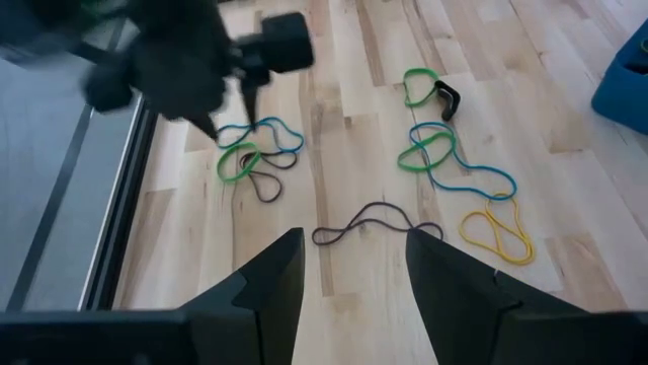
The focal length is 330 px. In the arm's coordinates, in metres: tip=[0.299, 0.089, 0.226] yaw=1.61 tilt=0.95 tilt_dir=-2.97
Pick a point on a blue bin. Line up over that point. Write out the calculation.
Blue bin: at (620, 101)
Where the gripper would land: (387, 343)
Gap right in the image ≈ 0.267 m
Gap up in the image ≈ 0.216 m
Image right, in the arm's axes = (cos(yaw), sin(yaw)) = (cos(1.61), sin(1.61)) = (-0.039, 0.999)
Image up, in the arm's axes = (-sin(yaw), cos(yaw)) = (-0.999, -0.039)
Move = gap right × image right + gap up × image up = 0.267 × (-0.039, 0.999) + 0.216 × (-0.999, -0.039) = (-0.226, 0.258) m
Goal = tip + move = (0.299, 0.089) + (-0.226, 0.258) = (0.073, 0.347) m
Length of the move = √((-0.226)² + 0.258²) = 0.343 m
Lined up already (within 0.02 m)? 0.343 ≥ 0.02, so no
